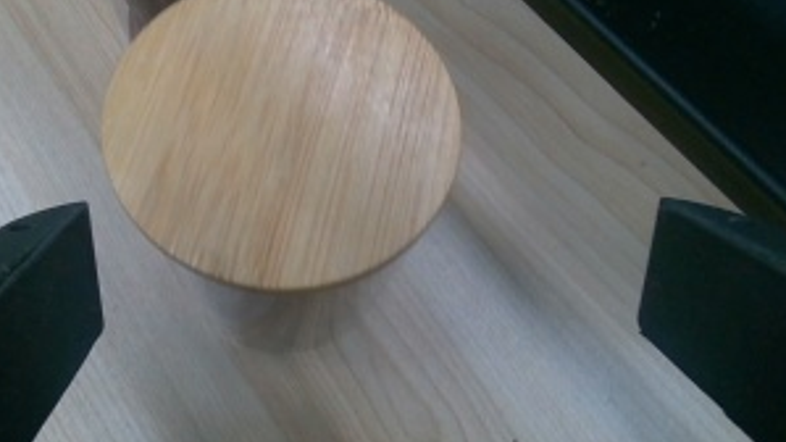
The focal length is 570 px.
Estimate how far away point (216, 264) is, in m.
0.095
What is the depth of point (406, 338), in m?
0.177
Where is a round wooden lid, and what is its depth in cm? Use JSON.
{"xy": [282, 130], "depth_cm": 10.6}
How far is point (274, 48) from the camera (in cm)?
11.3
